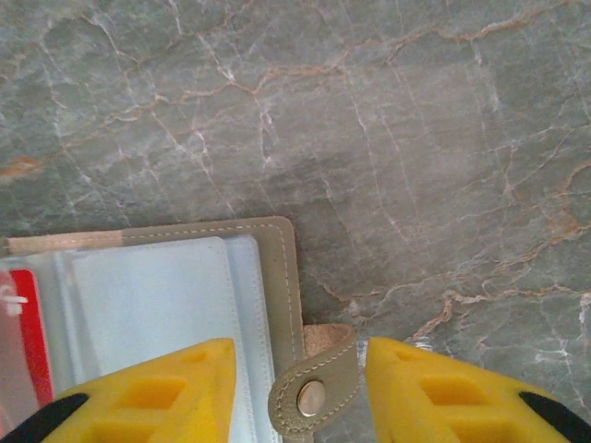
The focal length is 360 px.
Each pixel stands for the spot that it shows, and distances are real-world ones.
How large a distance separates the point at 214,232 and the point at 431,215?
0.249ft

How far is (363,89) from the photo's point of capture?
12.1 centimetres

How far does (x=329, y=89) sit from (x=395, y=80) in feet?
0.074

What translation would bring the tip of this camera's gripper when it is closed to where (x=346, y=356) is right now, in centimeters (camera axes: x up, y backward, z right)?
(-0.8, -1.9, 1.4)

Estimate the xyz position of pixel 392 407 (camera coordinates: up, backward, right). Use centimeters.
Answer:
(-3.7, -7.0, 1.8)

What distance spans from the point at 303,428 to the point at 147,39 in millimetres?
135

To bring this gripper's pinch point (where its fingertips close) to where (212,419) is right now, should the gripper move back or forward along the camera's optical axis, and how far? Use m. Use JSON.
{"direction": "back", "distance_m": 0.020}

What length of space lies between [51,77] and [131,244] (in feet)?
0.209

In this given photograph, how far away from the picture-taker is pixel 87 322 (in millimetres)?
128

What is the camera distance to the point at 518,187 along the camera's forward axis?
123 mm

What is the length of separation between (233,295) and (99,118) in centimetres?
7.8

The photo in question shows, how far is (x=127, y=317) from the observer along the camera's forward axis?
0.127 m

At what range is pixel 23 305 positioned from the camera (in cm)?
11.9

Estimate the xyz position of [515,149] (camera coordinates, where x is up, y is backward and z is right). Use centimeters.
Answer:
(2.3, -12.2, 7.4)

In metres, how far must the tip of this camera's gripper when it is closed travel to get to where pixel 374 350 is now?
0.020

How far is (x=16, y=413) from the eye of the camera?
12.4 centimetres

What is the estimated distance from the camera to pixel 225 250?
126 mm

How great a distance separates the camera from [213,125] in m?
0.124

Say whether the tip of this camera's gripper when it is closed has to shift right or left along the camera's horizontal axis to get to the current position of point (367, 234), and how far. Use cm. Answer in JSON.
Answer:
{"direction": "right", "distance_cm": 2.3}

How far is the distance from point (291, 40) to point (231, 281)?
0.085 meters

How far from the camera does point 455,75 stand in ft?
0.393

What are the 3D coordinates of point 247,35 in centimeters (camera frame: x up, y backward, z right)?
(6.2, -12.1, -1.8)
